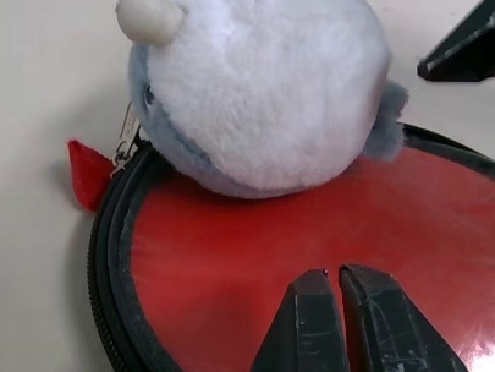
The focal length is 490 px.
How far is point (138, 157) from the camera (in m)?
0.159
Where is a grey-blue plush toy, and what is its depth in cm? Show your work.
Position in the image: (262, 91)
Edge pixels: (138, 114), (382, 30)
Span in pixels = sqrt((382 - 138)^2 + (114 - 30)^2) = 258 px
Physical span ≈ 7.6 cm
Depth = focal length * physical span / span in pixels = 490 * 7.6 / 258 = 14.4 cm
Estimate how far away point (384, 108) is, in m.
0.161
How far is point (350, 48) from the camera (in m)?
0.136
